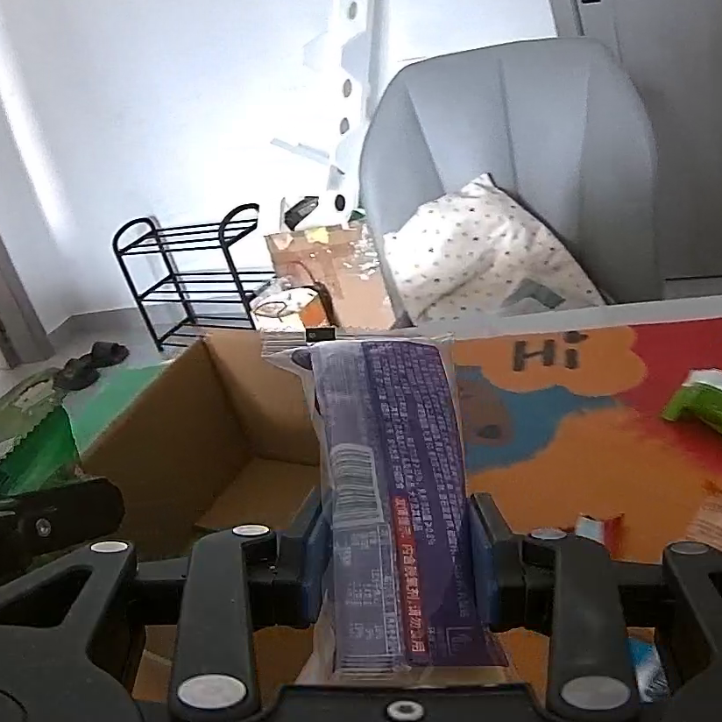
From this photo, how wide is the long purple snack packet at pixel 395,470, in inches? Somewhere near 1.1in.
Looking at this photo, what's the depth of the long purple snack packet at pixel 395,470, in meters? About 0.134m from the camera.
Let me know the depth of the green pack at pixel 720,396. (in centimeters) Maybe 35.5cm.
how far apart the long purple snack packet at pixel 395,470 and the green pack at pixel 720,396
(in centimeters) ~29.0cm
